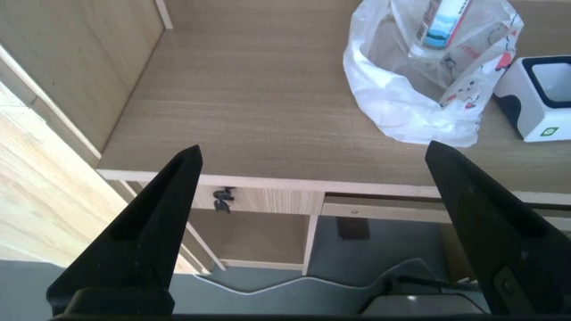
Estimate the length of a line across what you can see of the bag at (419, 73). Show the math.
True size ≈ 22.8 cm
Edge pixels: (346, 73), (502, 73)
Size in the image = 502 - 346 = 156 px
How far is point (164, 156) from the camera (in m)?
0.403
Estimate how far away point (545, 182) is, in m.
0.390
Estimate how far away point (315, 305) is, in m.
0.948
